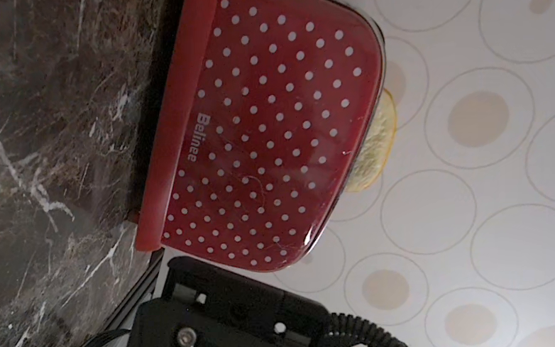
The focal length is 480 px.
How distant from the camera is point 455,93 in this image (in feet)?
2.069

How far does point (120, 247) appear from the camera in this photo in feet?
1.633

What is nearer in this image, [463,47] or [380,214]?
[463,47]

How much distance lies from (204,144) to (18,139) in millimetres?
216

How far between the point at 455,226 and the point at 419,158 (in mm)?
93

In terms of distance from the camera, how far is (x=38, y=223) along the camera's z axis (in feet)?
0.983

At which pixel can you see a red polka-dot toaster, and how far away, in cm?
(267,133), 45.2 cm

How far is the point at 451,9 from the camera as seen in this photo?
61.2 cm

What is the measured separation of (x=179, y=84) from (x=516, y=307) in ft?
1.688

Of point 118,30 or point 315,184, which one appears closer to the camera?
point 118,30

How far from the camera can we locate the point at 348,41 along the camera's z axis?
1.431ft

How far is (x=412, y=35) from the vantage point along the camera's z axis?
24.48 inches

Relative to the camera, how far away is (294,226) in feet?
1.583

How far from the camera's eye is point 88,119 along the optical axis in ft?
1.102

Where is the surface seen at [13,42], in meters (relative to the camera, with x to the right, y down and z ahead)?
(-0.131, -0.062, 0.226)

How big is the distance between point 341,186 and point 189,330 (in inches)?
13.30

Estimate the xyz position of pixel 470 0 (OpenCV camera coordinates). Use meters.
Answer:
(0.189, -0.161, 0.608)

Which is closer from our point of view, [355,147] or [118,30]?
[118,30]
